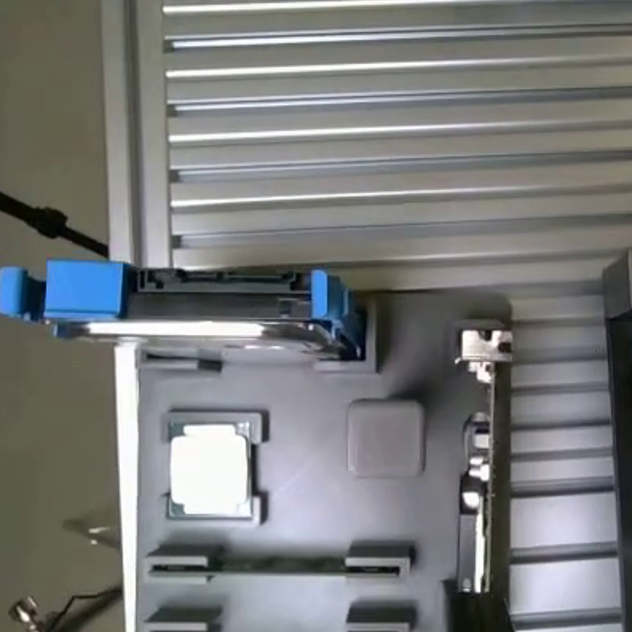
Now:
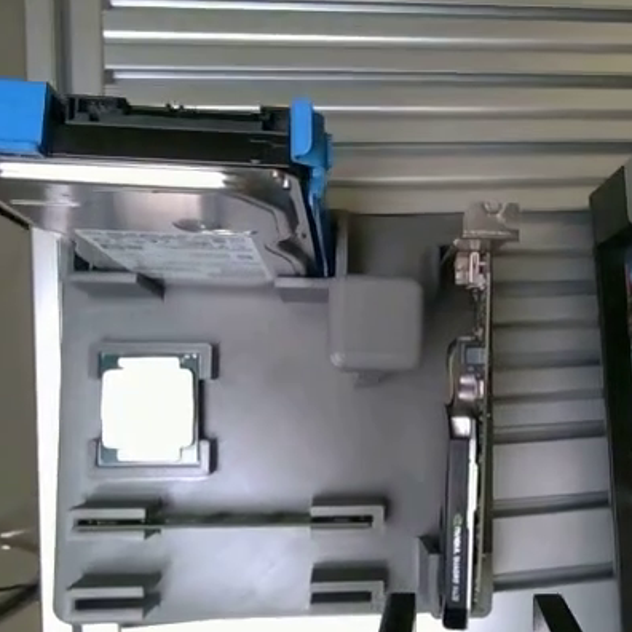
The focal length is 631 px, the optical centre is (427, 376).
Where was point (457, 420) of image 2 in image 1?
[467, 496]
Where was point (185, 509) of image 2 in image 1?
[242, 554]
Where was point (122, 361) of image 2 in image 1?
[187, 429]
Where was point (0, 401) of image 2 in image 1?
[86, 406]
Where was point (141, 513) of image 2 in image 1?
[204, 560]
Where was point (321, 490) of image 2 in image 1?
[357, 538]
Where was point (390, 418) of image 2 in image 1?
[417, 476]
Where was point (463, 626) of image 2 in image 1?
out of view
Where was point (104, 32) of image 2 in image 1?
[169, 137]
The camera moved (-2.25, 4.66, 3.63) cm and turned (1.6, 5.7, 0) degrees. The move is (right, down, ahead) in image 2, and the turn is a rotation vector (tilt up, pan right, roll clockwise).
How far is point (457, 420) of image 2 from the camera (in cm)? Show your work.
Same point in image 1: (467, 496)
Lens distortion: small
With the camera's turn undone = (467, 496) rotated by (-1.6, -5.7, 0) degrees = (404, 514)
Parallax in y = 514 - 420 = 94 px
Pixels from centre = 514 - 376 = 138 px
Depth = (focal length × move down - pixels from centre × move ahead) / parallax = (631 × 4.66 - 138 × 3.63) / 94 = (2940.46 - 500.94) / 94 = 2439.52 / 94 = 26.0 cm
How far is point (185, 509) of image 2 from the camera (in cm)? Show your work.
Same point in image 1: (242, 554)
Lens distortion: small
With the camera's turn undone = (242, 554) rotated by (-1.6, -5.7, 0) degrees = (170, 580)
Parallax in y = 580 - 509 = 71 px
Pixels from centre = 580 - 376 = 204 px
Depth = (focal length × move down - pixels from centre × move ahead) / parallax = (631 × 4.66 - 204 × 3.63) / 71 = (2940.46 - 740.52) / 71 = 2199.94 / 71 = 31.0 cm
